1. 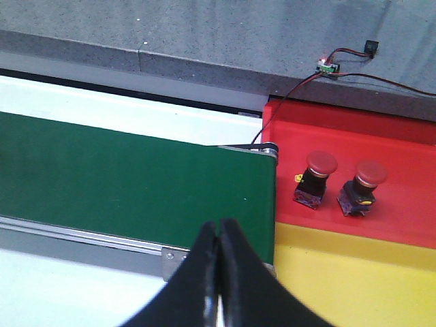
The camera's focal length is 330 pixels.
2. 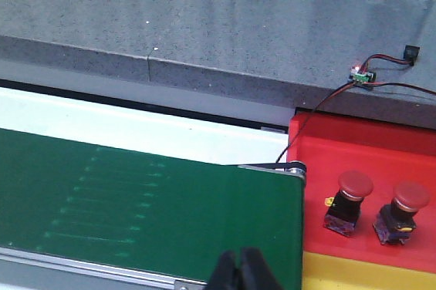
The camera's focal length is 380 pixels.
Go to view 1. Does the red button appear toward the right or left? right
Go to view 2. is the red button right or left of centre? right
